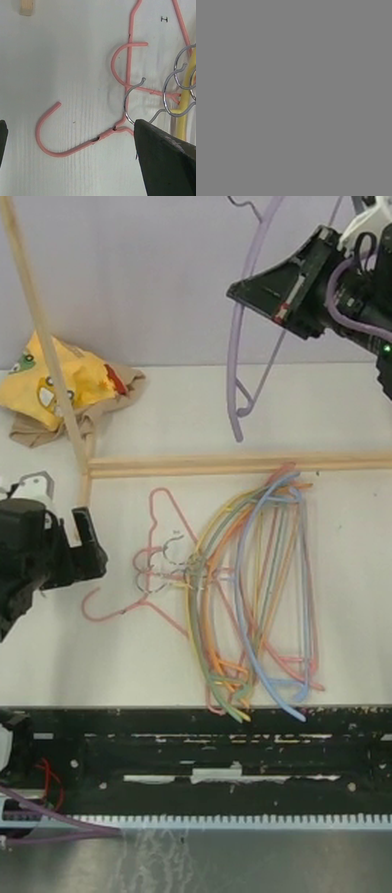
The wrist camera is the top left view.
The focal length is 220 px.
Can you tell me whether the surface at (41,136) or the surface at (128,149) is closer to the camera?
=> surface at (41,136)
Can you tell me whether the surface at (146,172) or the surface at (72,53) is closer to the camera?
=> surface at (146,172)
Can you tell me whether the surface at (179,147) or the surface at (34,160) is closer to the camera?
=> surface at (179,147)
